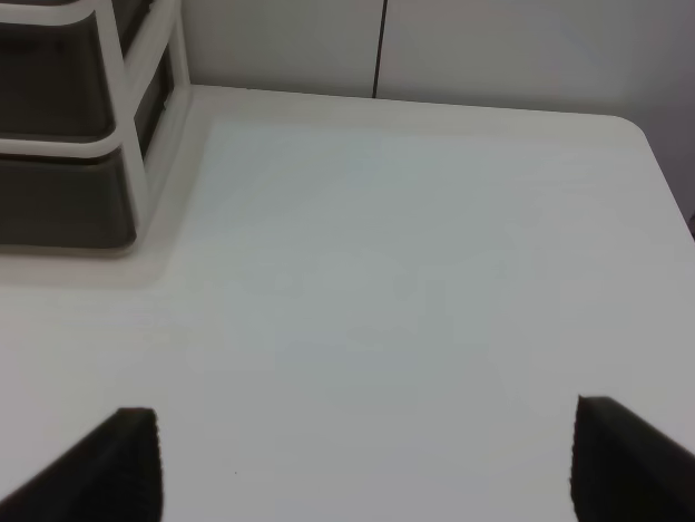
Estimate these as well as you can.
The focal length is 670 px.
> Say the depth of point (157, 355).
14.3 inches
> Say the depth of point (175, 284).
15.7 inches
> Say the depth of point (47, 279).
15.6 inches
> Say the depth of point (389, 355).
14.7 inches
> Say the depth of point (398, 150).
19.7 inches
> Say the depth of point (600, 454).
4.2 inches
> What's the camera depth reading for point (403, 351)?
14.7 inches
